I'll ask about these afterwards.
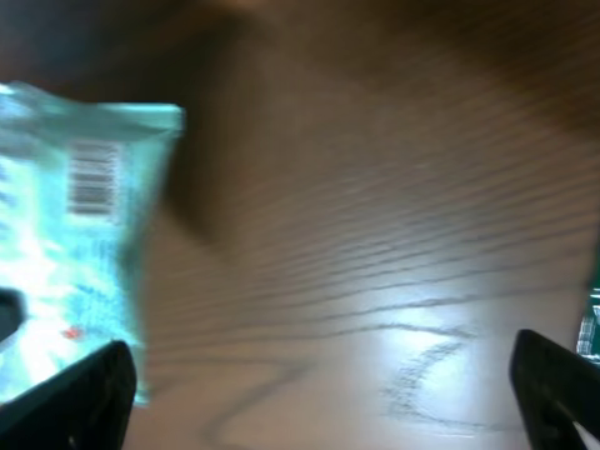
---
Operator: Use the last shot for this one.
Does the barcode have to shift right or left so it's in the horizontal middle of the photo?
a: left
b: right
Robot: b: right
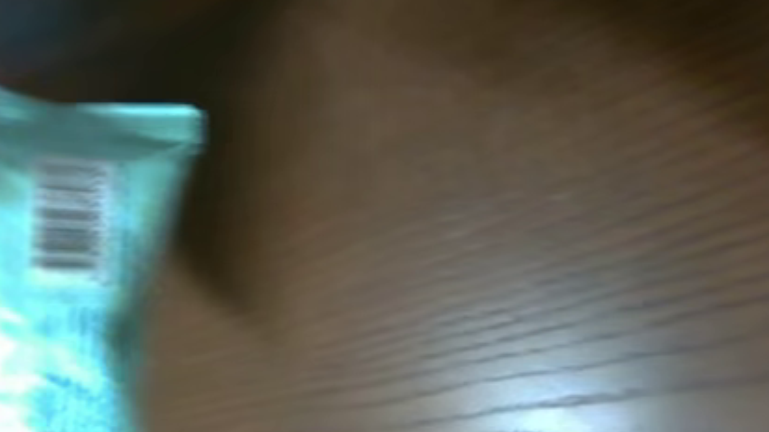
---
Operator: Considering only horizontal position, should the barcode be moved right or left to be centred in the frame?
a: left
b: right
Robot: b: right
